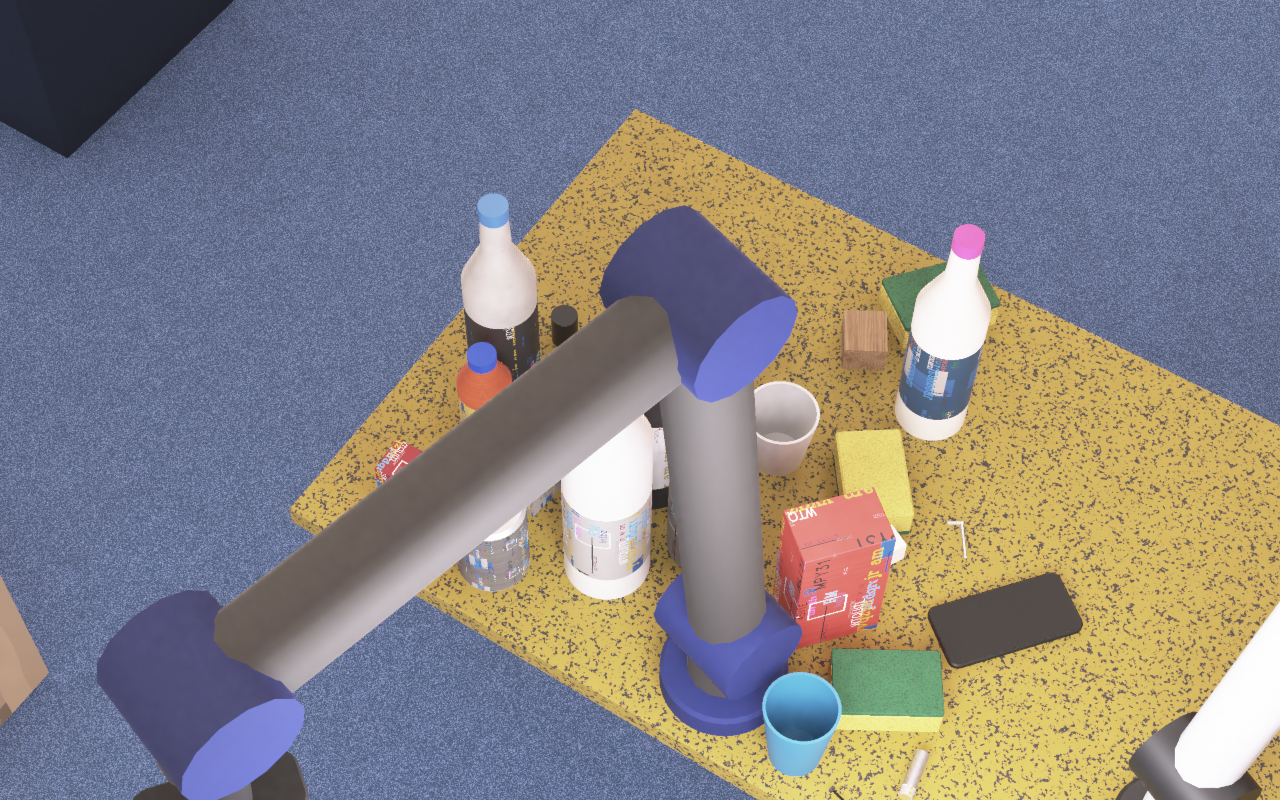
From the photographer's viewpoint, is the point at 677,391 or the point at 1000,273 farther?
the point at 1000,273

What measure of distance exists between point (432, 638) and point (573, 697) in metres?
0.216

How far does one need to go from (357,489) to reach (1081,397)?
30.81 inches

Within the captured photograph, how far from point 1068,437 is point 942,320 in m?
0.258

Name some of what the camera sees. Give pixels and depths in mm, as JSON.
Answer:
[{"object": "bottle", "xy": [610, 515], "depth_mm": 1970}, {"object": "sponge", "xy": [888, 689], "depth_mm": 2010}]

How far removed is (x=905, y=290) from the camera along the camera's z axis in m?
2.282

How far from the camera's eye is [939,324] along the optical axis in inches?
81.12

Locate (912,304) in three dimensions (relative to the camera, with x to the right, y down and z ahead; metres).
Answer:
(0.297, -0.104, 2.271)

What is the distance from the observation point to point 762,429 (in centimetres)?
220.6

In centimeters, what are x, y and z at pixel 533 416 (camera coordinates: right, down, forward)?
(-7.2, 1.1, 141.2)

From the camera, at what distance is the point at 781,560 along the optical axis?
6.633ft

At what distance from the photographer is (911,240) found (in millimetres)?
3286

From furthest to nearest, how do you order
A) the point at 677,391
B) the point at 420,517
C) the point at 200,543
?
the point at 200,543
the point at 677,391
the point at 420,517

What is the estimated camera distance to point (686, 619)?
1.933 meters

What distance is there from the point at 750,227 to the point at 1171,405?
1.669ft

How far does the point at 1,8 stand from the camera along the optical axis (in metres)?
3.106

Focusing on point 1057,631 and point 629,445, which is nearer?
point 629,445

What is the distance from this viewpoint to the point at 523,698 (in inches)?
111.62
